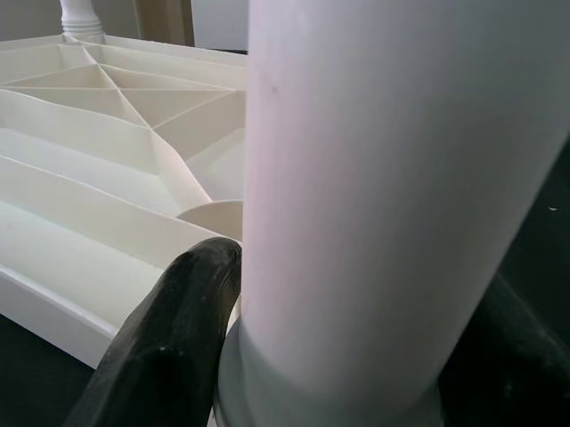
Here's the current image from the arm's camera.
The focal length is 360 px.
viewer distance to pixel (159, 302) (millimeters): 63
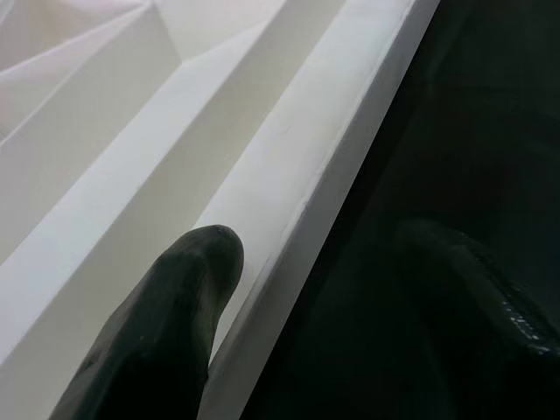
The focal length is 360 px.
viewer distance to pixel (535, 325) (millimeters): 57
